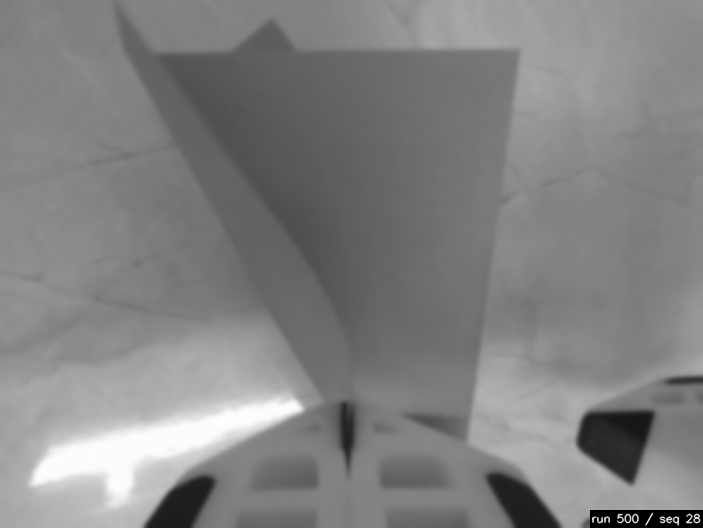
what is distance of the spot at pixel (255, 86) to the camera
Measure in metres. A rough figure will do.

~0.11 m

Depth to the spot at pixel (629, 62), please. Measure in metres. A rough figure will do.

~0.17 m

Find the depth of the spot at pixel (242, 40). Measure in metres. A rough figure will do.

~0.12 m

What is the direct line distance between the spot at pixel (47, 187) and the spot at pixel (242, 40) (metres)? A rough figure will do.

~0.07 m

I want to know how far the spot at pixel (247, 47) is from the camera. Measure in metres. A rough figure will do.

~0.12 m

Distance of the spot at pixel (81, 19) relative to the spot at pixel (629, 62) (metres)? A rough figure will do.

~0.19 m

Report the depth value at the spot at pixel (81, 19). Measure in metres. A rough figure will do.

~0.11 m

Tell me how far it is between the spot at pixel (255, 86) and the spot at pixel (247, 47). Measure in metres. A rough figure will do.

~0.02 m

